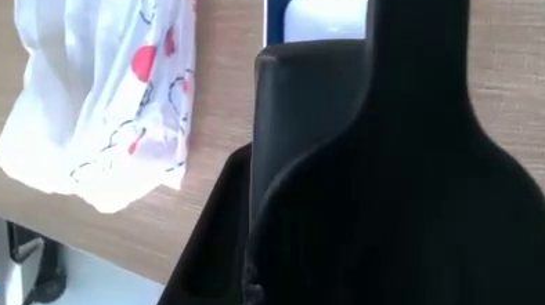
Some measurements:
[INFO] the spot at pixel x=107, y=100 distance from viewpoint: 34 centimetres
[INFO] farther-by the spot at pixel x=28, y=124 vs the spot at pixel x=93, y=142: 9 centimetres
[INFO] the spot at pixel x=334, y=10 to the spot at pixel x=148, y=123 straight line: 19 centimetres
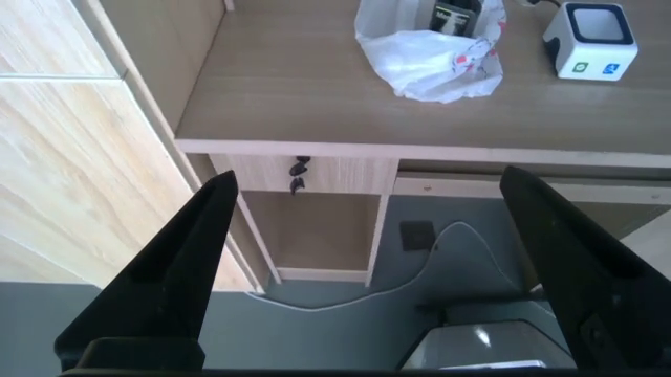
[INFO] the spot at pixel x=223, y=324 distance from viewpoint: 104 centimetres
[INFO] farther-by the spot at pixel x=627, y=220 vs the spot at pixel x=630, y=88: 17 centimetres
[INFO] the spot at pixel x=370, y=327 to the spot at pixel x=506, y=106 straight line: 76 centimetres
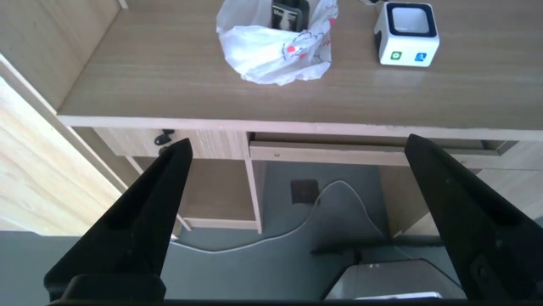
[INFO] the spot at pixel x=328, y=41 distance from viewpoint: 55 centimetres
[INFO] farther-by the spot at pixel x=26, y=238 vs the spot at pixel x=68, y=93: 63 centimetres
[INFO] the spot at pixel x=258, y=197 to the spot at pixel x=68, y=93 straight line: 54 centimetres
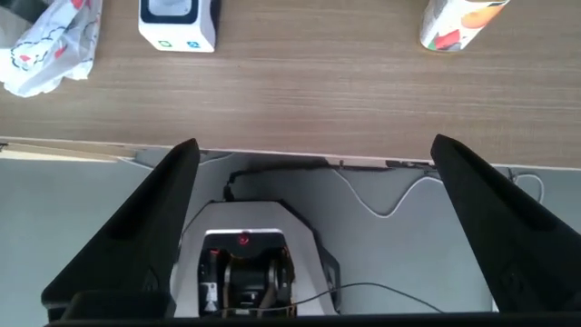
[INFO] the spot at pixel x=418, y=35 distance from viewpoint: 41 centimetres
[INFO] farther-by the spot at pixel x=22, y=201 vs the spot at pixel x=363, y=190: 19 centimetres
[INFO] the spot at pixel x=393, y=80 to the spot at pixel x=418, y=35 straight line: 7 centimetres
